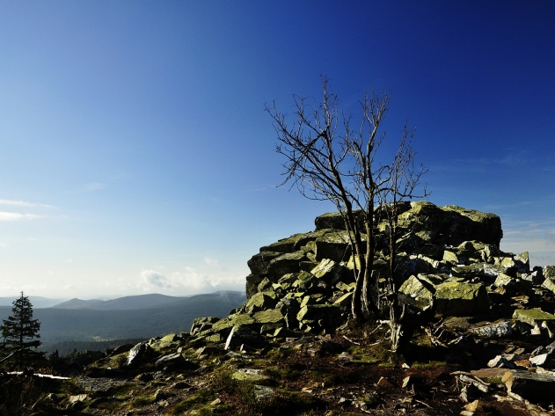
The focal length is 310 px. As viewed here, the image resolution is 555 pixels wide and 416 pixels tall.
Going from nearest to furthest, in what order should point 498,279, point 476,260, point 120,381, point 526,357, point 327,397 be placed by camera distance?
point 327,397
point 526,357
point 120,381
point 498,279
point 476,260

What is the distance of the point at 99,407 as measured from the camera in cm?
970

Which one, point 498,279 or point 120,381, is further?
point 498,279

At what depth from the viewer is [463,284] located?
52.9ft

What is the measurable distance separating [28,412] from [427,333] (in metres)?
13.2

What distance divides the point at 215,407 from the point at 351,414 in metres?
3.61

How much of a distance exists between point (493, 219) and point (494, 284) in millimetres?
16405

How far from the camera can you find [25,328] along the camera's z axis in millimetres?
37819

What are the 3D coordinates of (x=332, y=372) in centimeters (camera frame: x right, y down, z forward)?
(185, 561, 1052)

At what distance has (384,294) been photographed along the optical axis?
55.7ft

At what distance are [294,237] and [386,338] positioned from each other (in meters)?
23.1

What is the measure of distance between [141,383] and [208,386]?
11.2 feet

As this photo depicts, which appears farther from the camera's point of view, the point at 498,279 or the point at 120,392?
the point at 498,279

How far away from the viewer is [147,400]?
9738mm

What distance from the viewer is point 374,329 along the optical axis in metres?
14.6

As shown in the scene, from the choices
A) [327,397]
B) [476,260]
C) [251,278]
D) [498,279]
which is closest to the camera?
[327,397]

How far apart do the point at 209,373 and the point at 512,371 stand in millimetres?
9805

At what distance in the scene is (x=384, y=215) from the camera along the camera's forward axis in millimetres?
29506

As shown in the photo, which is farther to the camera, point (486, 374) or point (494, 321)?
point (494, 321)

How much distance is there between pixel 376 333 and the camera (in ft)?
46.4

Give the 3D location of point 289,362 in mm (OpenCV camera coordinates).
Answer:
(468, 5916, 11758)

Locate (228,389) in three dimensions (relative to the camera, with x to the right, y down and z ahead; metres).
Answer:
(-1.53, 5.67, 9.61)

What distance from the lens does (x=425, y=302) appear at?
1648 cm
